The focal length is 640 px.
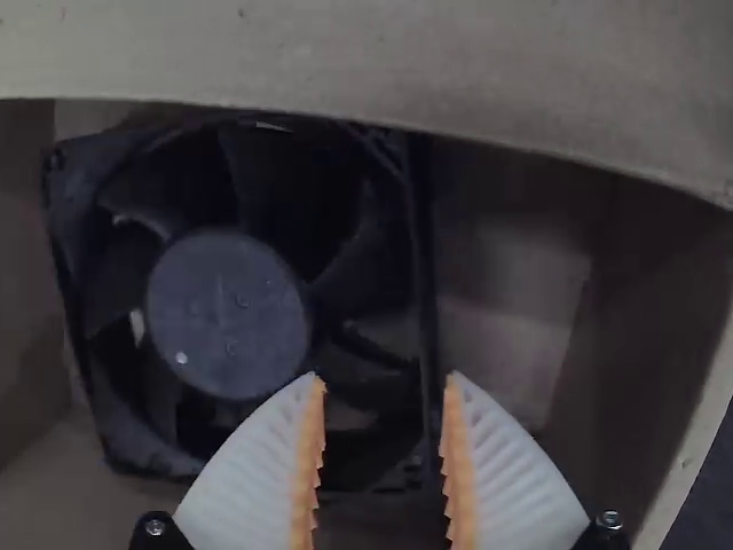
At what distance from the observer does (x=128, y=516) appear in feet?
0.547

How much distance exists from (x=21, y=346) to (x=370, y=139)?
12.8cm

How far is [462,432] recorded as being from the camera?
0.396 ft

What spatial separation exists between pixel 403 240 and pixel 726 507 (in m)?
0.148

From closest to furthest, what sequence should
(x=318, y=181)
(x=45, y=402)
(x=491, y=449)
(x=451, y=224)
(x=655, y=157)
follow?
(x=655, y=157) → (x=491, y=449) → (x=318, y=181) → (x=451, y=224) → (x=45, y=402)

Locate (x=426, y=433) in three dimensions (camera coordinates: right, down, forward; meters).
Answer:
(0.014, 0.039, 0.166)

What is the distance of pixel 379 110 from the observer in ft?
0.215

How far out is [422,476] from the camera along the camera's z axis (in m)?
0.171

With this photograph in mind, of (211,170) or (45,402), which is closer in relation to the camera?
(211,170)

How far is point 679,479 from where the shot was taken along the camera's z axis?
0.273 ft

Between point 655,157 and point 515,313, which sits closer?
point 655,157

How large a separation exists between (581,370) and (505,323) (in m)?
0.026

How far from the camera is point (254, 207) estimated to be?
0.140 m

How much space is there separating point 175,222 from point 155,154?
0.058 ft

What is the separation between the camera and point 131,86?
0.069 m

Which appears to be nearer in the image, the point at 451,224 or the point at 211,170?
the point at 211,170

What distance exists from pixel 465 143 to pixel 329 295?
5.1 centimetres

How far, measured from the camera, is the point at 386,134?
131 mm

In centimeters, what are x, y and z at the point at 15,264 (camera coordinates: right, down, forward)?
(-10.8, -0.7, 16.1)

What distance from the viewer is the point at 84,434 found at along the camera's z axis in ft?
0.637

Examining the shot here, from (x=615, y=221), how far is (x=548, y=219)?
0.019m

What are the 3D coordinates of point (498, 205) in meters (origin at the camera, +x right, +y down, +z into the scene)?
(0.031, -0.021, 0.157)

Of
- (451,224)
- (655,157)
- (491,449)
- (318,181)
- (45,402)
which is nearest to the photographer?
(655,157)
